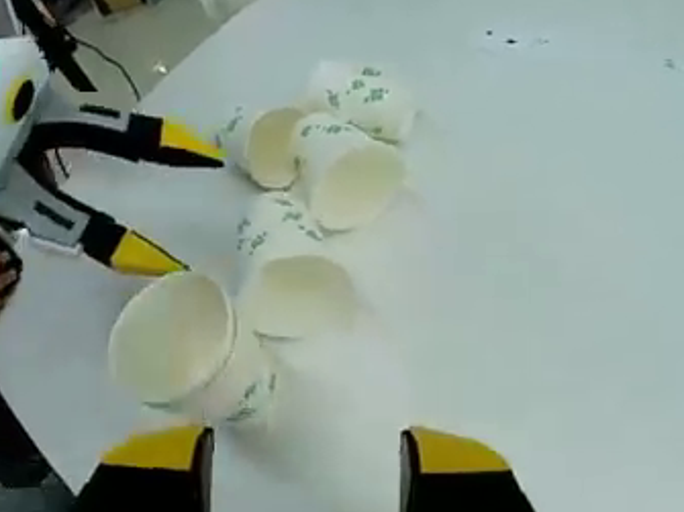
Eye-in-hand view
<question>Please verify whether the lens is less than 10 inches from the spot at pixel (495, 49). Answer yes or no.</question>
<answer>no</answer>
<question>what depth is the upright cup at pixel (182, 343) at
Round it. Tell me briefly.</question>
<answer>Roughly 8 inches.</answer>
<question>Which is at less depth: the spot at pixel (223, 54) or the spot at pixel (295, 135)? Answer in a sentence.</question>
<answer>That would be the spot at pixel (295, 135).</answer>
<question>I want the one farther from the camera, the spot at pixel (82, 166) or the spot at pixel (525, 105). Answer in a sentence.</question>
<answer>I'd go with the spot at pixel (82, 166).</answer>
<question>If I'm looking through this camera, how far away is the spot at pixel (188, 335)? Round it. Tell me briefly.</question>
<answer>8 inches or so.</answer>
